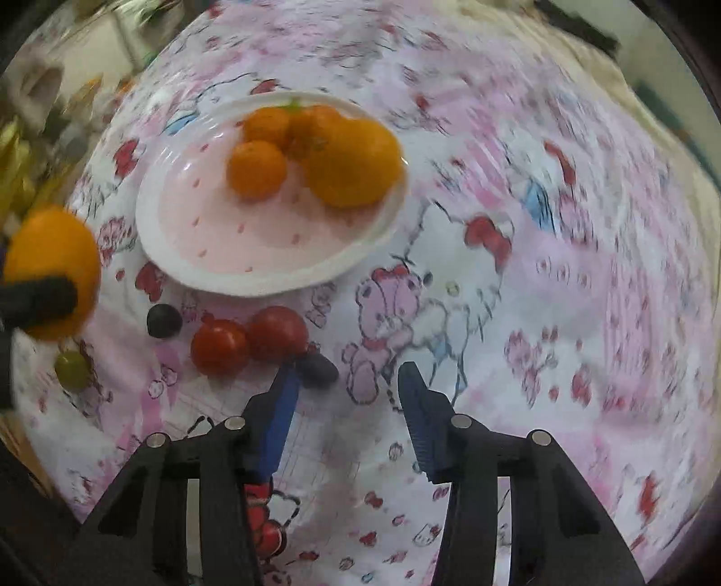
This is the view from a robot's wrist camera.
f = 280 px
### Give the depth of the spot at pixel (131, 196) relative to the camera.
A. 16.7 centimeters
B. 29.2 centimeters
A. 16.7 centimeters

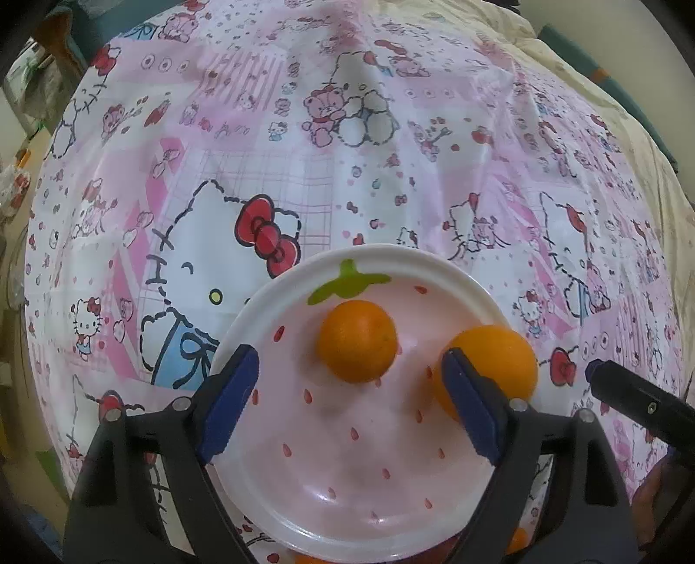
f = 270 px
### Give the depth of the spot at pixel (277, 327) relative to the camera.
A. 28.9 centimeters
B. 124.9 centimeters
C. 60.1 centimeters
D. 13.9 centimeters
D. 13.9 centimeters

